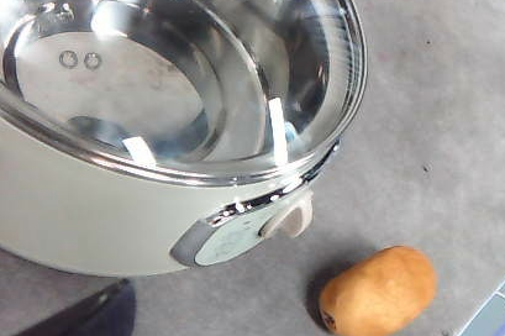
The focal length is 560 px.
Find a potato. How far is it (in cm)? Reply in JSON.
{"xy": [373, 298], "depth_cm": 39.4}
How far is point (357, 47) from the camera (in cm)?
35.4
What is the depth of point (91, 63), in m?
0.373
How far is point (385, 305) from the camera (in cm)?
39.6
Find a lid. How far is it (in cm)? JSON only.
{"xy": [164, 31], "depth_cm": 40.3}
